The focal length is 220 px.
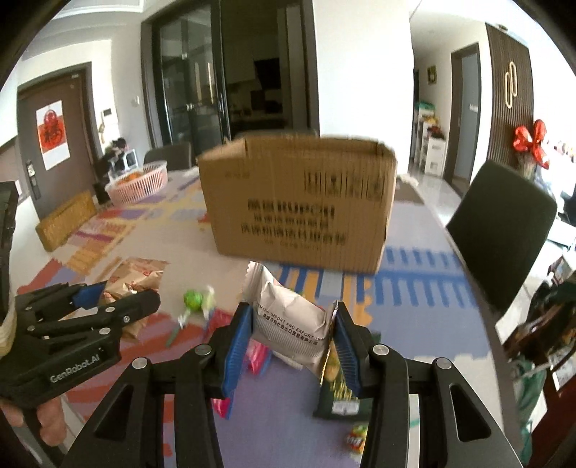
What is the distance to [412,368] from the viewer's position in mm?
63

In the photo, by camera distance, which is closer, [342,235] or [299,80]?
[342,235]

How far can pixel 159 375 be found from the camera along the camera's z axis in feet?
0.19

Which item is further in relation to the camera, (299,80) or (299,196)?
(299,80)

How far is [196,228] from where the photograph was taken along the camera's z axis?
40.5cm

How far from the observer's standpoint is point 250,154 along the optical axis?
0.720 ft

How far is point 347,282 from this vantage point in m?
0.27

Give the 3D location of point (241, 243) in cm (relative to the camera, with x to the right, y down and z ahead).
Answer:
(-6.9, -0.6, 30.1)

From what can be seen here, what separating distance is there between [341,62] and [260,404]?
1.53 metres

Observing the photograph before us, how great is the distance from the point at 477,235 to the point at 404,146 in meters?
0.91

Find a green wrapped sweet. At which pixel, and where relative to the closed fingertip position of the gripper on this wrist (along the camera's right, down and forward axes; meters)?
[194, 299], offset (-0.112, 0.023, 0.106)

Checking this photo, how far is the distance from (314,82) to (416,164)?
3.09 metres

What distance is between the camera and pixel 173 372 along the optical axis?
0.06m

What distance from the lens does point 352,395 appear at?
0.469 feet

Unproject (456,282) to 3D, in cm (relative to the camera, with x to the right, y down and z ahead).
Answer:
(23.5, 4.9, 24.9)

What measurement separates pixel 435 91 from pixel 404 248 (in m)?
4.16

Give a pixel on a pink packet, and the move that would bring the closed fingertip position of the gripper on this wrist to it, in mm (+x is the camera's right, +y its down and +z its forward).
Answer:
(257, 355), offset (-32, 61, 56)

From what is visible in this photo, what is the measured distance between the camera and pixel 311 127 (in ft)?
4.21

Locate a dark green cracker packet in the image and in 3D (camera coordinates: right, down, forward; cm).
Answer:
(335,389), at (3.5, 11.3, 15.0)

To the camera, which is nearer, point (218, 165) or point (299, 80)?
point (218, 165)
